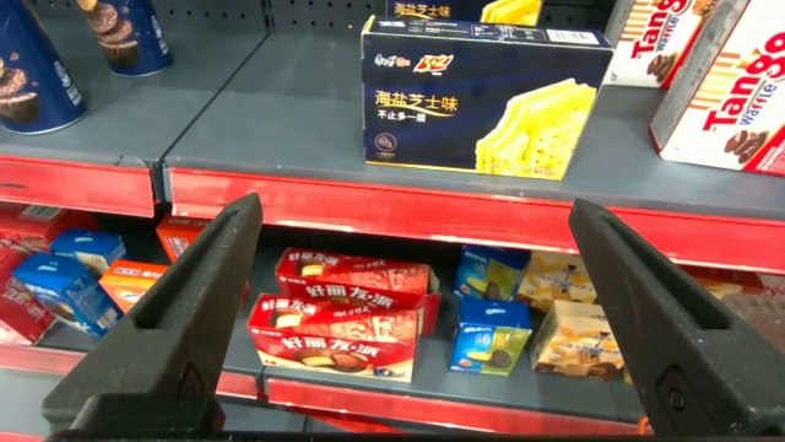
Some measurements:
width across the dark blue cracker box at pixel (481, 90) (centimetres) = 9.1
